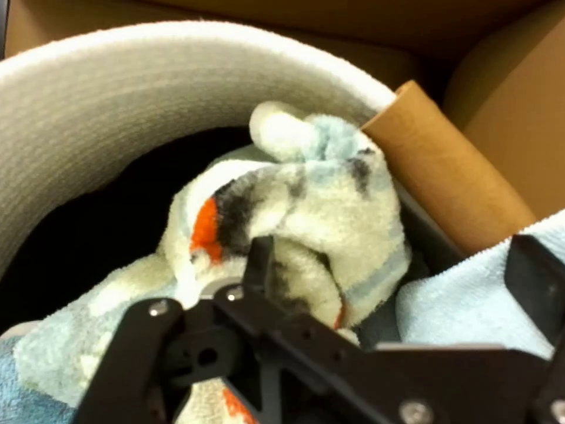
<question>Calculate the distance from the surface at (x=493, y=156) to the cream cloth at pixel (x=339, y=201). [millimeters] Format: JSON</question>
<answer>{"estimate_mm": 234}</answer>
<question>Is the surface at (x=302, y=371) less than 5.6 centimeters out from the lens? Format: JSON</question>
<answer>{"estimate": false}</answer>
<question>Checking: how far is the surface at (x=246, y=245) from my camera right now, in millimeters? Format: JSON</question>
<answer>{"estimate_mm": 161}</answer>
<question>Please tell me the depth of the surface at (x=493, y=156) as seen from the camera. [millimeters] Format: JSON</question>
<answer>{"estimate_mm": 330}</answer>
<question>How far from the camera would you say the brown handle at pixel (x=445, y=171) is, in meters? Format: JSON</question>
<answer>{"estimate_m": 0.150}</answer>
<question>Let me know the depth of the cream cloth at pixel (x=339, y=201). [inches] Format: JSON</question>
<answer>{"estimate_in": 6.0}</answer>
